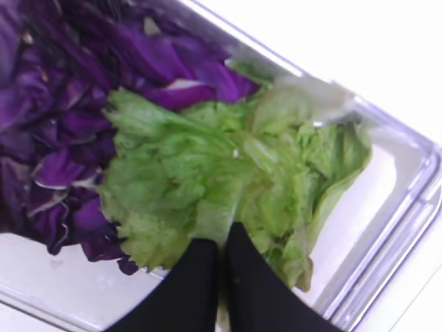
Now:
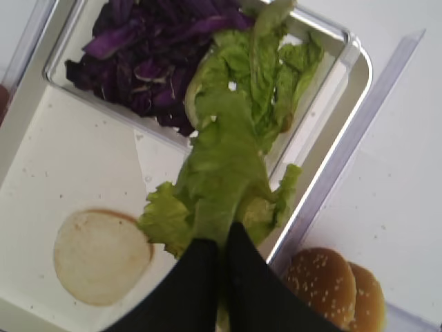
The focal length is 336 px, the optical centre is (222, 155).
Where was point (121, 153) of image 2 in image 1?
[25, 286]
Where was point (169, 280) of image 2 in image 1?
on the gripper
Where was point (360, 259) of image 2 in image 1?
out of view
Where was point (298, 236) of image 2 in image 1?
out of view
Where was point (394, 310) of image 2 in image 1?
out of view
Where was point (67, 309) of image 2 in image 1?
out of view
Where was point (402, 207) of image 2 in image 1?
out of view
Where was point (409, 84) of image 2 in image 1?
out of view
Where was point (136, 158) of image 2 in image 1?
[50, 293]
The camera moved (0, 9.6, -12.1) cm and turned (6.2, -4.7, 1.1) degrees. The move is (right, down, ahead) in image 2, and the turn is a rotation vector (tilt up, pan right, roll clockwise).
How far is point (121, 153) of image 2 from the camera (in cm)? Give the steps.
Same point in image 1: (25, 286)
Lens distortion: small
Without the rotation = (25, 286) rotated by (-6.2, 4.7, -1.1) degrees = (55, 327)
Parallax in y = 327 - 153 = 174 px
Pixels from centre = 327 - 155 = 172 px
Depth = (focal length × move down - pixels from centre × move ahead) / parallax = (336 × 9.6 - 172 × (-12.1)) / 174 = (3225.6 - (-2081.2)) / 174 = 5306.8 / 174 = 30.5 cm
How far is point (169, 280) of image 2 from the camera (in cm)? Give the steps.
Same point in image 1: it moves with the camera, so can't triangulate
Estimated depth ≈ 8.1 cm
